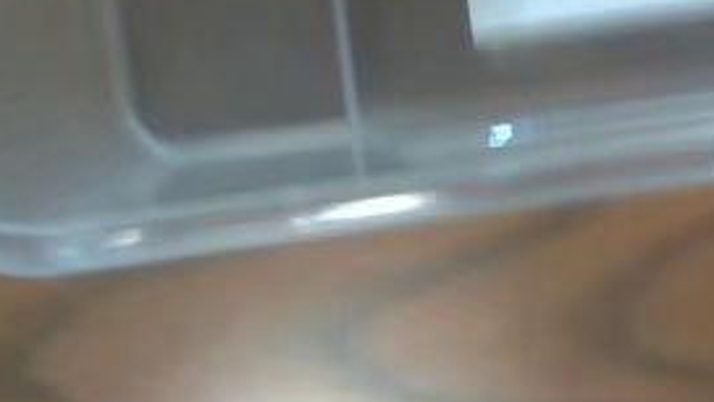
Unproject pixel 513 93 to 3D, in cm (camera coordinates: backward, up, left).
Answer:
(-29.3, 3.7, -5.3)

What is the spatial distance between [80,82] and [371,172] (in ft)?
0.335

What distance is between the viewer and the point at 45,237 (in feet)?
0.535

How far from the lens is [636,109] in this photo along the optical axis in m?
0.295

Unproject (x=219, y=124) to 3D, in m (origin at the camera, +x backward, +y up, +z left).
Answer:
(-0.289, 0.025, 0.046)

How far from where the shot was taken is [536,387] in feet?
0.984

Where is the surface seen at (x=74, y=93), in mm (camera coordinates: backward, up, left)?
(-286, 36, 94)

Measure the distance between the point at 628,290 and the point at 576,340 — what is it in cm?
2.5

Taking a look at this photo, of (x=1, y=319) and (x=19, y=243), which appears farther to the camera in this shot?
(x=1, y=319)

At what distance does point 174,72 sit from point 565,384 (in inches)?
6.84

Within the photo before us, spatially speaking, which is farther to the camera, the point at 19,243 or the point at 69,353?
the point at 69,353

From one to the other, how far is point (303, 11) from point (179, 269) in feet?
0.317

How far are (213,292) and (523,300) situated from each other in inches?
4.24

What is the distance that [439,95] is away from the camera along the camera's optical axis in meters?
0.292

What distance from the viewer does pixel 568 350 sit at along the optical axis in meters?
0.300

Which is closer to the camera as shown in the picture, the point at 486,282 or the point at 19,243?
the point at 19,243

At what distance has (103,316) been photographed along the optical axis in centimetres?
29.1

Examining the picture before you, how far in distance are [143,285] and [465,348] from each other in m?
0.114

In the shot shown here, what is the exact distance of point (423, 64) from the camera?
11.45 inches

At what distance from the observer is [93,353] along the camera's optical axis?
292 millimetres

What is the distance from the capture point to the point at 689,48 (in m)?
0.294
